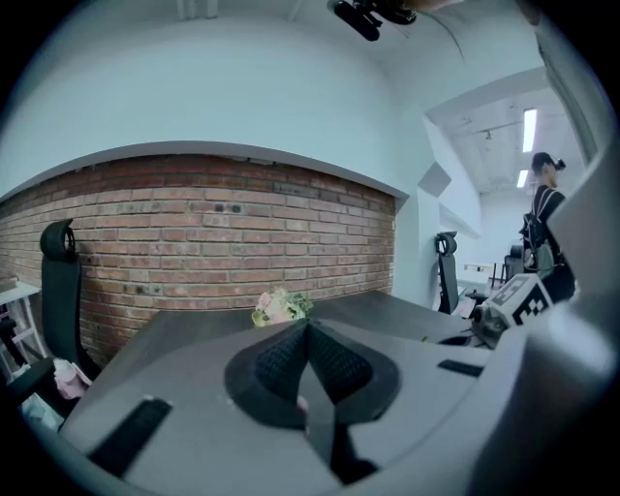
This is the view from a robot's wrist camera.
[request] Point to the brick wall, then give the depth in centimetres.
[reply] (213,232), 54.4 cm
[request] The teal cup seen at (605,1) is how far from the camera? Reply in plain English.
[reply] This image doesn't seem to have a teal cup in it.
